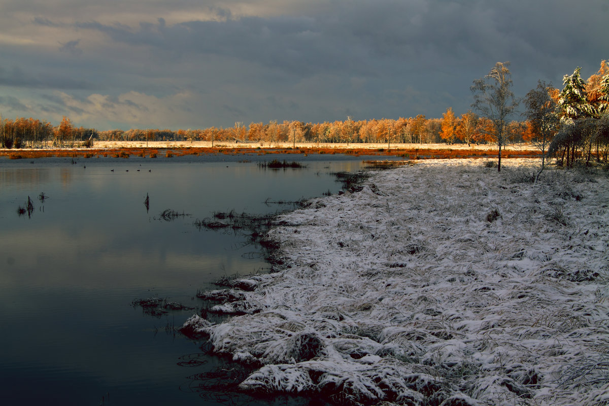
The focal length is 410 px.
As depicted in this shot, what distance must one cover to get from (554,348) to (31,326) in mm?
9815

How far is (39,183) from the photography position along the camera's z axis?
3538 cm

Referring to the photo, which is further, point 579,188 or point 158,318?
point 579,188

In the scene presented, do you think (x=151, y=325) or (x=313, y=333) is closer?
(x=313, y=333)

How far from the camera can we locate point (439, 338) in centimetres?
709

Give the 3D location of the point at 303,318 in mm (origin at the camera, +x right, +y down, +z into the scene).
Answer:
(-25, 2277, 8109)

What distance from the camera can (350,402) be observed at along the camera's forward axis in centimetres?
591

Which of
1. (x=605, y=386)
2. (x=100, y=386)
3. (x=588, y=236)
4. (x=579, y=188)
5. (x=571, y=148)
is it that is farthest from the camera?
(x=571, y=148)

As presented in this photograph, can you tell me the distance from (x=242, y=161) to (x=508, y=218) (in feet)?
184

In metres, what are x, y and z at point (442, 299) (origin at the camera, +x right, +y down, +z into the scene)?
(2.95, 2.05, 8.80)

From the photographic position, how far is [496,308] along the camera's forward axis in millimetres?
7934

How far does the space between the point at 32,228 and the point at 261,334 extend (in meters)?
15.8

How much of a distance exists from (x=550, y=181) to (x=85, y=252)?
25.8m

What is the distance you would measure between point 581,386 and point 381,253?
295 inches

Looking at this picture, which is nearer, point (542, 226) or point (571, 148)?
point (542, 226)

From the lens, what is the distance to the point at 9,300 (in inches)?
395

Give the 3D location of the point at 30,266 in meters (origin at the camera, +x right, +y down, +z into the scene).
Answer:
(-8.50, 1.98, 12.83)

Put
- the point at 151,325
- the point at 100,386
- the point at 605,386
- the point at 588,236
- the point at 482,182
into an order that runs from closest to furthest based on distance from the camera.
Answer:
the point at 605,386
the point at 100,386
the point at 151,325
the point at 588,236
the point at 482,182

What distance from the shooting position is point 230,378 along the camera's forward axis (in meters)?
6.66

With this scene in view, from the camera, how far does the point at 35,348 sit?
7.77m

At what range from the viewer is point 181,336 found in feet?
26.7

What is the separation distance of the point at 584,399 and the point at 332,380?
320 cm

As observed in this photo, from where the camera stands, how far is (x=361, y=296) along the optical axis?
9.45m
